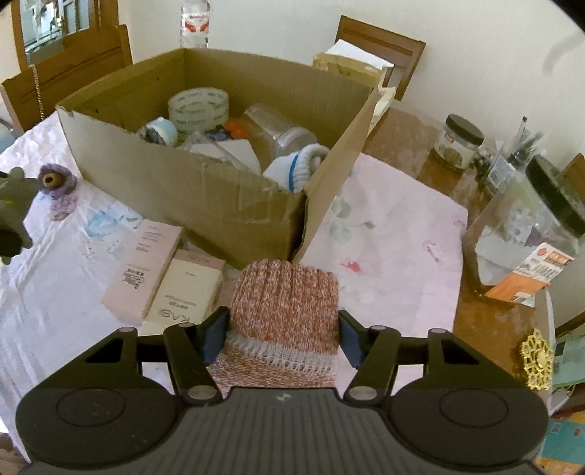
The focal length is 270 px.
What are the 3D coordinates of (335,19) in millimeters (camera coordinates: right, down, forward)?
(233, -1041, 875)

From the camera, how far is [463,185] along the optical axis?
0.354 metres

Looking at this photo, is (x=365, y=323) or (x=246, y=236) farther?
(x=365, y=323)

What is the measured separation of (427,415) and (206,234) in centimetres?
18.0

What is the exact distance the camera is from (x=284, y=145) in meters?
0.260

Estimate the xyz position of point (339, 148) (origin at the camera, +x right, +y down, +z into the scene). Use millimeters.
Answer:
(35, -64, 160)

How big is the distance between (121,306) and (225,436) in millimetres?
155

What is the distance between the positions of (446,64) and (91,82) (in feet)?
4.233

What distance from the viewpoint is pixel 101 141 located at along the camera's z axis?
17.0cm

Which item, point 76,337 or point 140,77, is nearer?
point 76,337

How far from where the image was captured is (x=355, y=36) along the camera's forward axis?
879mm

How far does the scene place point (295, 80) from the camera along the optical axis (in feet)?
0.919

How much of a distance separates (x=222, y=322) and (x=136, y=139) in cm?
12.7

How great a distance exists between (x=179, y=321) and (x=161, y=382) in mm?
48

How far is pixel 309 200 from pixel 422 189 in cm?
25.4

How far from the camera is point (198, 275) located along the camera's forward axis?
187 millimetres

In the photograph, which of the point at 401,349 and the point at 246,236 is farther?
the point at 246,236

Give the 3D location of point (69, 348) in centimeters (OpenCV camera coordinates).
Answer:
(-17.2, 7.9, 15.7)

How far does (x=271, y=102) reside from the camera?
1.040ft

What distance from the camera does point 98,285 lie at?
0.194 meters

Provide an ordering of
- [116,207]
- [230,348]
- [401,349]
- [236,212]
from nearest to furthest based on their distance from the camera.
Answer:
[401,349] < [230,348] < [236,212] < [116,207]

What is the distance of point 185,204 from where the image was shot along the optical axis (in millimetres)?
178

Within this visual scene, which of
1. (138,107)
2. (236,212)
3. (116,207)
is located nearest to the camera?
(236,212)
